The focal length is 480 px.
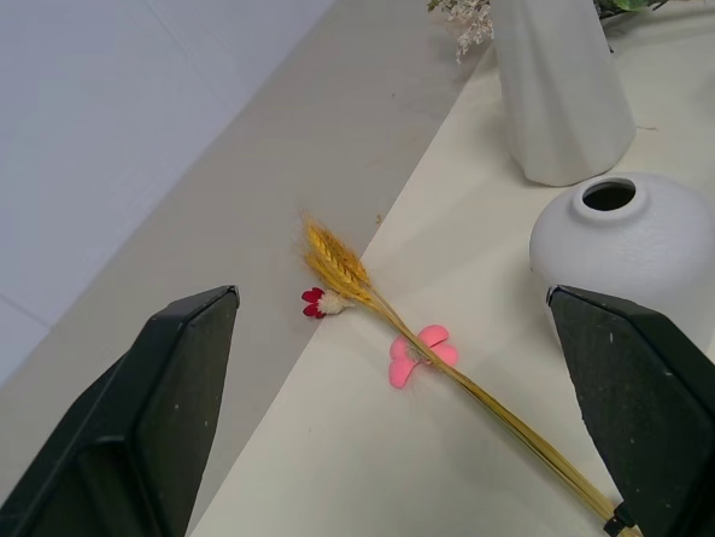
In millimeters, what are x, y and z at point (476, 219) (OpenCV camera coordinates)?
(86, -36, 348)

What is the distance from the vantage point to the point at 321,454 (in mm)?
286

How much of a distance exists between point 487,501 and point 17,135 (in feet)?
1.906

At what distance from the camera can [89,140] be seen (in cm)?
56.6

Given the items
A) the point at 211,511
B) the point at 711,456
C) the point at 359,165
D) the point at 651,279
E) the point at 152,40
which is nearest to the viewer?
the point at 711,456

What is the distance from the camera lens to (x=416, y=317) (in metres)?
0.317

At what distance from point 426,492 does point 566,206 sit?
0.155 metres

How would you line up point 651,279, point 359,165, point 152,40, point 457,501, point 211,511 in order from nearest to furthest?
point 651,279 < point 457,501 < point 211,511 < point 359,165 < point 152,40

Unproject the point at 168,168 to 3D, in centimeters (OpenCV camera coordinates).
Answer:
(-26.1, -13.8, 64.8)

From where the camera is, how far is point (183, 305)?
86mm

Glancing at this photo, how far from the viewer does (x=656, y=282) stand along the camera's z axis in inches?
7.21

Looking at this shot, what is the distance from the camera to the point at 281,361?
0.352 meters

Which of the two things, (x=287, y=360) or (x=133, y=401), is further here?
(x=287, y=360)

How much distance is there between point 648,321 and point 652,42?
15.68 inches

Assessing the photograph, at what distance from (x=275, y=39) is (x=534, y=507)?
0.753m

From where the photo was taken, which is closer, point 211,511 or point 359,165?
point 211,511

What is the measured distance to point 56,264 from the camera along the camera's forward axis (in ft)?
1.816

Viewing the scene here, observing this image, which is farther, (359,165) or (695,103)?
(359,165)

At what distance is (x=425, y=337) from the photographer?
300 mm

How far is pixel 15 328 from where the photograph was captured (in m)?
0.530

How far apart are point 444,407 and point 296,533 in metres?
0.109

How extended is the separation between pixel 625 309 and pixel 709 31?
1.287 feet

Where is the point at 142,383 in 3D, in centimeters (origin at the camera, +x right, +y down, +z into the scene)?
(-3.0, 1.6, 6.5)
